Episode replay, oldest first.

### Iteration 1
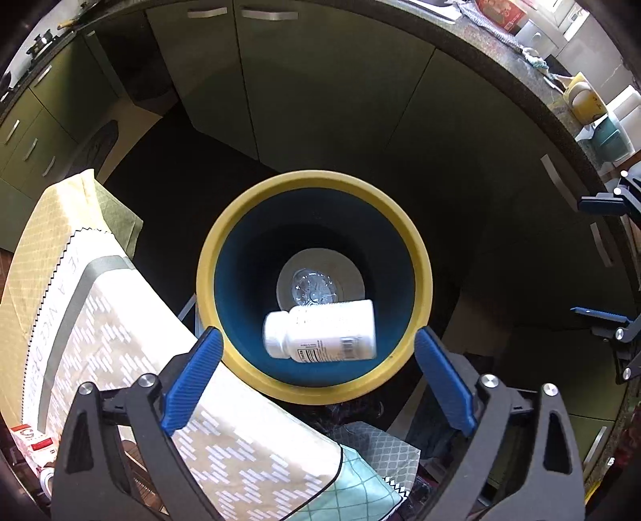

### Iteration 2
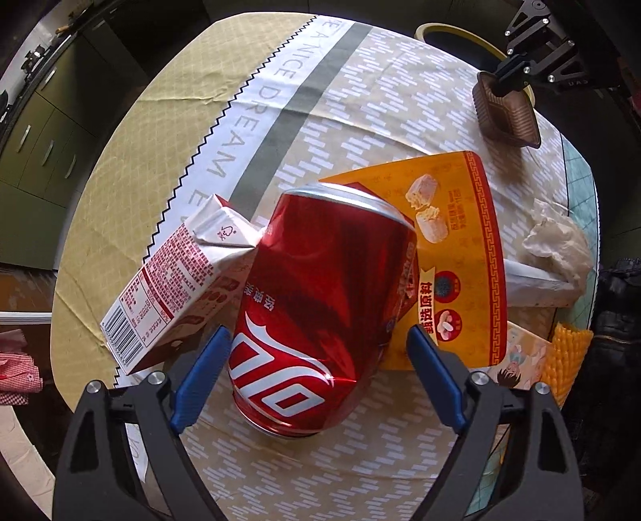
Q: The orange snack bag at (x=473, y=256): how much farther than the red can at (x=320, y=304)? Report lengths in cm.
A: ~2.2 cm
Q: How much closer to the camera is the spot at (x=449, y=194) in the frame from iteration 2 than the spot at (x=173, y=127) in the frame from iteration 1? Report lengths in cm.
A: 92.7 cm
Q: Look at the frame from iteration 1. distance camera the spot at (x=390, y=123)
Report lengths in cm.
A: ~43.1 cm
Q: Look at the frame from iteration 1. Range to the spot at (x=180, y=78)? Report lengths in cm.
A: ~62.3 cm
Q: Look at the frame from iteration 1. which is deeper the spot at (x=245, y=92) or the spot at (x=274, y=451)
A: the spot at (x=245, y=92)
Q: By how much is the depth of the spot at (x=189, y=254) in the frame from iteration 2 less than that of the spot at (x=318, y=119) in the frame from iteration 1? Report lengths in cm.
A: 43.0 cm
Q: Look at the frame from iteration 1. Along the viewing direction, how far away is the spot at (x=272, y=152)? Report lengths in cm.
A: ~82.3 cm
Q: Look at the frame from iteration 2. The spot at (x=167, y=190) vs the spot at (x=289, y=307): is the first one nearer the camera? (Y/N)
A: N
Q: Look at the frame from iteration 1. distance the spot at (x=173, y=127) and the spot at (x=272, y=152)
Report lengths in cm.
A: ~77.9 cm
